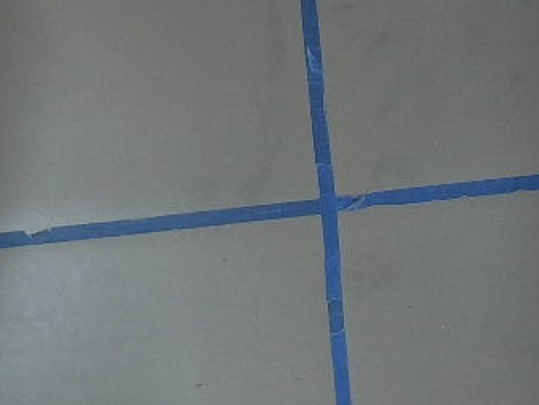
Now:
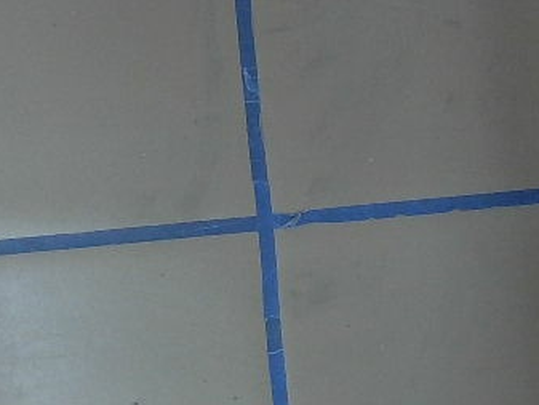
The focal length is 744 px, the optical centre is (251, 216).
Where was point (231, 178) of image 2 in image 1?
[293, 161]
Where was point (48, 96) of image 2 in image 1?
[106, 80]
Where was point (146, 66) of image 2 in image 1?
[206, 47]
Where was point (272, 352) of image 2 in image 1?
[334, 334]
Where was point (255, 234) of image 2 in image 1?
[318, 217]
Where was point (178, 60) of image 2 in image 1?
[239, 40]
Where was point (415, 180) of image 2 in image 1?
[479, 160]
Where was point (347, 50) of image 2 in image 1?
[413, 28]
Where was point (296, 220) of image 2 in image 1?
[360, 202]
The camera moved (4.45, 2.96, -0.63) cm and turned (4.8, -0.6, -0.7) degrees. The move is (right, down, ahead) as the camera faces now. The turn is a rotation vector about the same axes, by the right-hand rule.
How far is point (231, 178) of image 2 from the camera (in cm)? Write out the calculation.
In image 1: (293, 161)
Lens distortion: small
Without the rotation = (293, 161) rotated by (-4.8, 0.6, 0.7) degrees = (301, 224)
Shift in x = 301 − 231 = 70 px
Pixels from centre = 301 − 251 = 50 px
Depth = (focal length × move right − pixels from centre × move ahead) / shift = (744 × 4.45 − 50 × (-0.63)) / 70 = (3310.8 − (-31.5)) / 70 = 3342.3 / 70 = 47.7 cm
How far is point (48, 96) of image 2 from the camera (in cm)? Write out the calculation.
In image 1: (106, 80)
Lens distortion: small
Without the rotation = (106, 80) rotated by (-4.8, 0.6, 0.7) degrees = (117, 142)
Shift in x = 117 − 48 = 69 px
Pixels from centre = 117 − 251 = -134 px
Depth = (focal length × move right − pixels from centre × move ahead) / shift = (744 × 4.45 − (-134) × (-0.63)) / 69 = (3310.8 − 84.42) / 69 = 3226.38 / 69 = 46.8 cm
